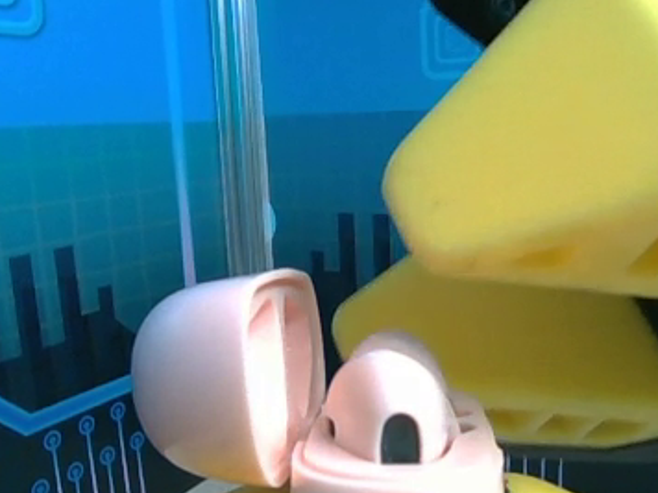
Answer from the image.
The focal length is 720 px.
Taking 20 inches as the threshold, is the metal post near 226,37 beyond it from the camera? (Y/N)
Y

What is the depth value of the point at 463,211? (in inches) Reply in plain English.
Roughly 2.9 inches from the viewpoint.

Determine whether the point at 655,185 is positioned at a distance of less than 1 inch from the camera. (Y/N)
N

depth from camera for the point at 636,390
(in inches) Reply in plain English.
That's 4.5 inches.

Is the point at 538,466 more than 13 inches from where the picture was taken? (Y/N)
Y

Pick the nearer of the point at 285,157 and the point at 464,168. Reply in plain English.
The point at 464,168.

